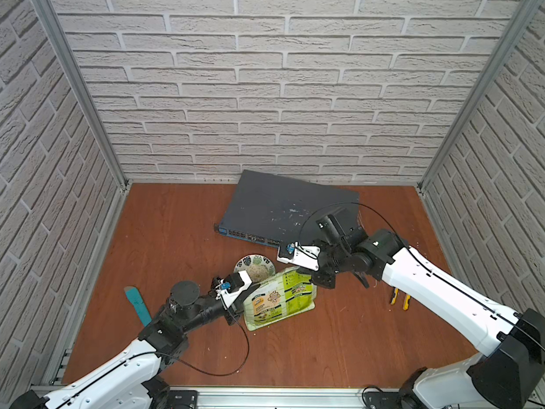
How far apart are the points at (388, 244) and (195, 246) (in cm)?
66.4
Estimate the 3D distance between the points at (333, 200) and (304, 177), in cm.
17.8
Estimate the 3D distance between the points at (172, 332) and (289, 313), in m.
0.341
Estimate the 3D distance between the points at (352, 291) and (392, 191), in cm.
48.1
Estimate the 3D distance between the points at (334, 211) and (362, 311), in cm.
43.9
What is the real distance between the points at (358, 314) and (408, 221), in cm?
41.4
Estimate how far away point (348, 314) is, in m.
0.909
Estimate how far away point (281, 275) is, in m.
0.774
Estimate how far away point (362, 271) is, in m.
0.554
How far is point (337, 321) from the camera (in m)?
0.899
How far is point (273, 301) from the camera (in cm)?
80.8
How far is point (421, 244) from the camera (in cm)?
106.3
